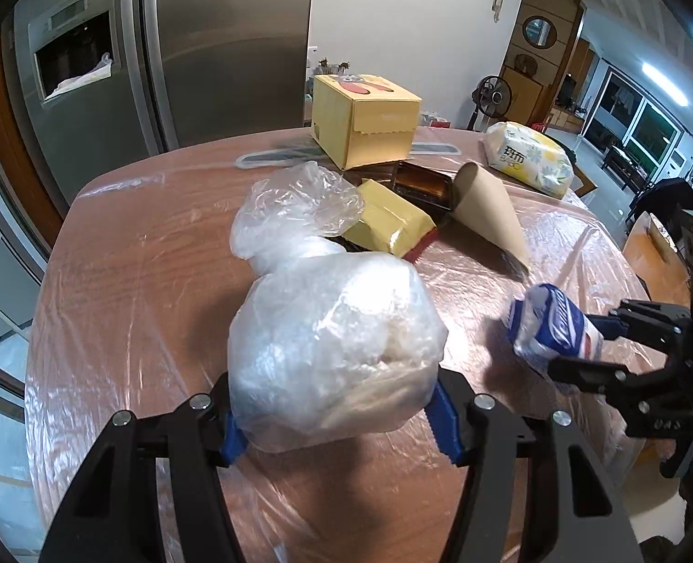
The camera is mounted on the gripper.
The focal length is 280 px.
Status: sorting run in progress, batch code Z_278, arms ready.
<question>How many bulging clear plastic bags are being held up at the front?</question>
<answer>One</answer>
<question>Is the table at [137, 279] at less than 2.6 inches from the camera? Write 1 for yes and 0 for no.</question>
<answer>0</answer>
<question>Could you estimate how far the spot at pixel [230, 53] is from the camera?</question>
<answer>It's about 20.5 inches away.</answer>
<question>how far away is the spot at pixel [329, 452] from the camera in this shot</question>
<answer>4.8 inches.</answer>
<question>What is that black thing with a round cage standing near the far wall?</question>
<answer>It is an electric fan.</answer>
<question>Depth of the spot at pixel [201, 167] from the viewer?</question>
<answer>Roughly 9.3 inches from the viewpoint.</answer>
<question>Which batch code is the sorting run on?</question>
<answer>Z_278</answer>
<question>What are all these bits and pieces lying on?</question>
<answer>They are on a brownish table covered with a clear plastic sheet.</answer>
